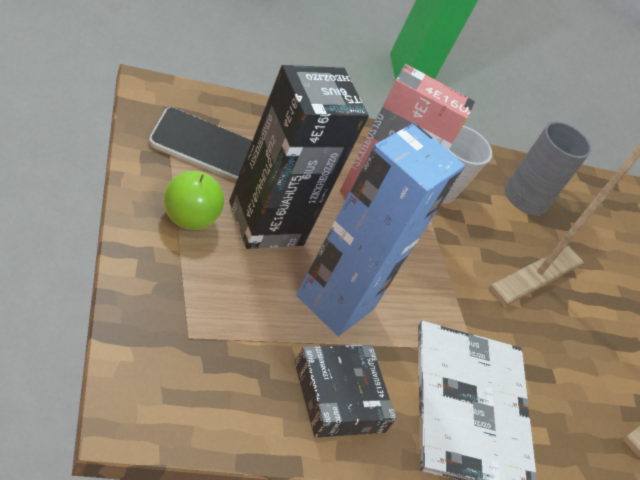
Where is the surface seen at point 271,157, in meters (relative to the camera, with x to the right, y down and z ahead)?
(-0.050, -0.084, 0.920)

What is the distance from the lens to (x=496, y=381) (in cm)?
97.6

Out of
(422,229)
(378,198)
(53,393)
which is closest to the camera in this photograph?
(378,198)

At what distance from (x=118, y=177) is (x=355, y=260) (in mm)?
295

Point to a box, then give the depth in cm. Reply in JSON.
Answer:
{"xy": [344, 390], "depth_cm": 87.7}

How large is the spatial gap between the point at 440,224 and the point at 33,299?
1083mm

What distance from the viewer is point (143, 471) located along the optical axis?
2.602 feet

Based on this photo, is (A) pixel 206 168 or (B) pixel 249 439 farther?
(A) pixel 206 168

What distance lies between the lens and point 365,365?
2.973 ft

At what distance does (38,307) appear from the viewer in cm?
188.6

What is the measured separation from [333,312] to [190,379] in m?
0.17

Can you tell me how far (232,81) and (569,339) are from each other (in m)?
1.71

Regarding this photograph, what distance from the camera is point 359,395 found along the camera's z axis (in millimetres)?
879

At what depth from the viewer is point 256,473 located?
820mm

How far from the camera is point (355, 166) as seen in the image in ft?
3.52

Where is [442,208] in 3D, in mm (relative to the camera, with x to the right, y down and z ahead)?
(157, -40, 1152)

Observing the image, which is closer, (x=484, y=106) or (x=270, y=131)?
(x=270, y=131)

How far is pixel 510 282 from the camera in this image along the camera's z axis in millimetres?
1086
